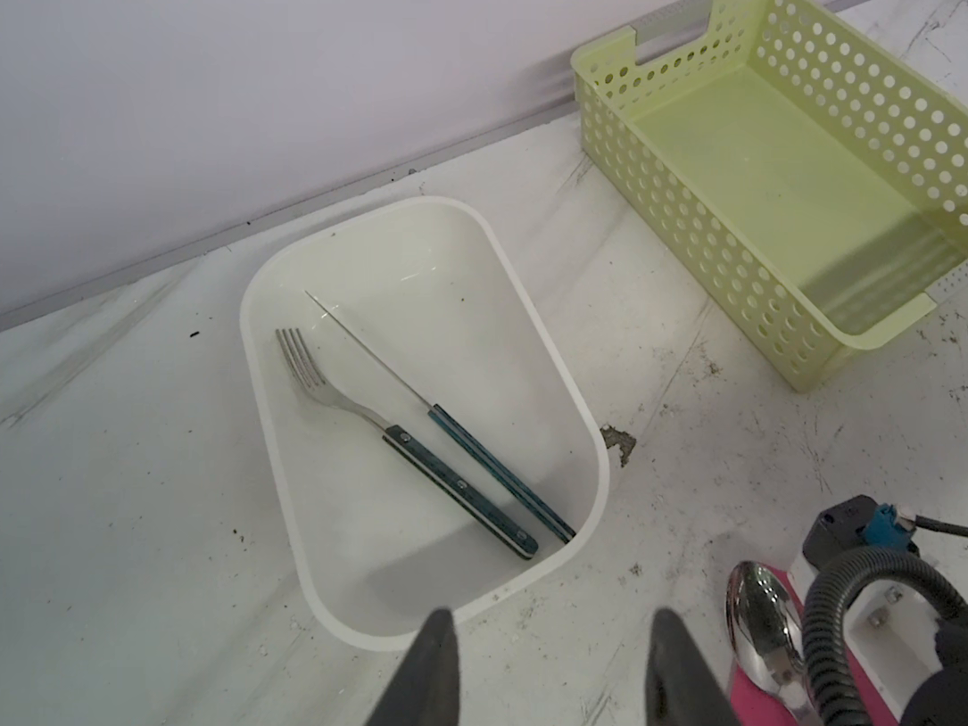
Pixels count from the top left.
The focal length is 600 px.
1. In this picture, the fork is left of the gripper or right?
Left
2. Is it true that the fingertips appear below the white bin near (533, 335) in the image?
Yes
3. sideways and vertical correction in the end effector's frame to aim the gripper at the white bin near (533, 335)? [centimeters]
Left by 1.2 cm / down by 9.6 cm
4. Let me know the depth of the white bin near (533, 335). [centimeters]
37.0 cm
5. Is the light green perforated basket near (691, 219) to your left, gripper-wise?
No
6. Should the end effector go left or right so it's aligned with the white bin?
Left
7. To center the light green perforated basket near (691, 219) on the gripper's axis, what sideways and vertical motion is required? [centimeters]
Right by 9.7 cm / down by 5.3 cm
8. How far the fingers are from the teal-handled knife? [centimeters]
35.3 cm
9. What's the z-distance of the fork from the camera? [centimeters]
40.4 cm
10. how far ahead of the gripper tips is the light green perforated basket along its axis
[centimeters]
33.6 cm
